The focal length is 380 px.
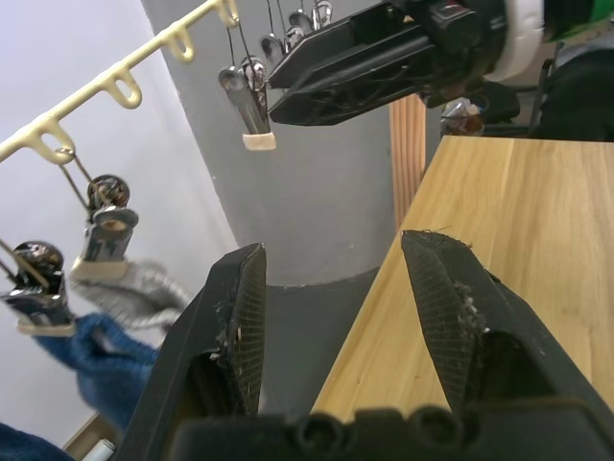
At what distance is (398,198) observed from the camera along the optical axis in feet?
1.730

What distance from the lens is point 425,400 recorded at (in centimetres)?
28.9

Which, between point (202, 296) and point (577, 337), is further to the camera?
point (577, 337)

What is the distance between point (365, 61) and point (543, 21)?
0.077 m

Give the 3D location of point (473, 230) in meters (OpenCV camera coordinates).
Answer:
(0.182, 0.001, 0.416)

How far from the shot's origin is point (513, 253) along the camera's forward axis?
0.386m

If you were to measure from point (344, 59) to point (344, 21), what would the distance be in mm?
49

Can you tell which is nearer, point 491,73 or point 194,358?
point 194,358

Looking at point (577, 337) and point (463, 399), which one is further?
point (577, 337)

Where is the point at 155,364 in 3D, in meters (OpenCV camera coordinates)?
(-0.026, 0.023, 0.064)

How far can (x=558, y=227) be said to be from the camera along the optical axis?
1.315 ft

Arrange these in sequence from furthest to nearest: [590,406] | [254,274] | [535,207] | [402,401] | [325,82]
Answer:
[535,207]
[402,401]
[325,82]
[254,274]
[590,406]

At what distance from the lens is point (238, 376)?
6.7cm

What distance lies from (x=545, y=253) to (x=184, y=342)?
409 millimetres

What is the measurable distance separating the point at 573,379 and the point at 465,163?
1.620 ft

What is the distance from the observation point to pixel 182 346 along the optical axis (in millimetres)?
65

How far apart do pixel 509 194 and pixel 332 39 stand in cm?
35.3

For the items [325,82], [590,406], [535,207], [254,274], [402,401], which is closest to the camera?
[590,406]

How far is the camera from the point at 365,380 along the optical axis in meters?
0.308

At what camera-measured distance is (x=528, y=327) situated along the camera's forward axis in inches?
2.52

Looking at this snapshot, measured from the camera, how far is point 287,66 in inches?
7.62

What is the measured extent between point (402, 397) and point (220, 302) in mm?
265

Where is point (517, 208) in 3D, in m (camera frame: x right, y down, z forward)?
(0.239, -0.024, 0.430)
